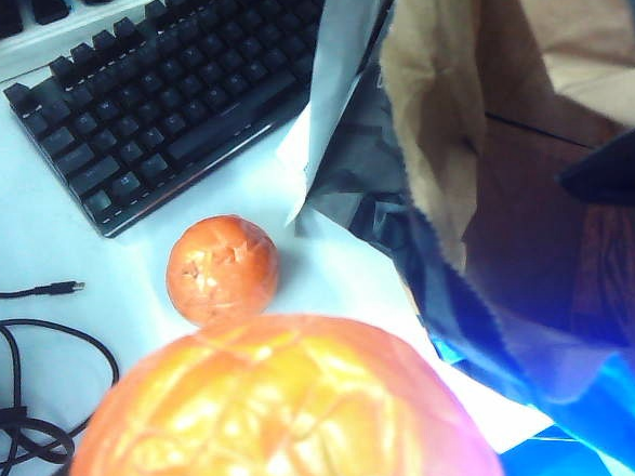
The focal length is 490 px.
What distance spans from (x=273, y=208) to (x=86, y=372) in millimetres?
183

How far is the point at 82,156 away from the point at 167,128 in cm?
6.5

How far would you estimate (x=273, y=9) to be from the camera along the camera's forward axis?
1.339 ft

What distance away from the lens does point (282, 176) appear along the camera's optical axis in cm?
40.9

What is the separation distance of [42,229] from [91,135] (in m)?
0.085

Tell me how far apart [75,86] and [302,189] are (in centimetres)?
19.6

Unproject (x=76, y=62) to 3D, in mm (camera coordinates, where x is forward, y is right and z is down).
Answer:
(396, -189, -138)

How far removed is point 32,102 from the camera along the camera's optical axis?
0.394m

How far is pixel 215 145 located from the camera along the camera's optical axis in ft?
1.285

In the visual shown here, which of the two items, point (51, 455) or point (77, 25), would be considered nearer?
point (51, 455)

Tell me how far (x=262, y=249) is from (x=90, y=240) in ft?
0.507

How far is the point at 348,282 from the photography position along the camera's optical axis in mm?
383

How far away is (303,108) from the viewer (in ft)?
1.347

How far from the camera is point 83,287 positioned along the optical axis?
38.3 centimetres

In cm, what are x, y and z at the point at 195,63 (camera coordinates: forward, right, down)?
(39.6, -9.7, -13.8)

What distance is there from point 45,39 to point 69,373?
0.271m

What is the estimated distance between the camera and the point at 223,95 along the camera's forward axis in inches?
15.39

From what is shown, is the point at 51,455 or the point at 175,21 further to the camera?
the point at 175,21

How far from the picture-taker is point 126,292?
0.383m

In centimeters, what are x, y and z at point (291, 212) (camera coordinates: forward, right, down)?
(38.9, -2.0, -2.0)
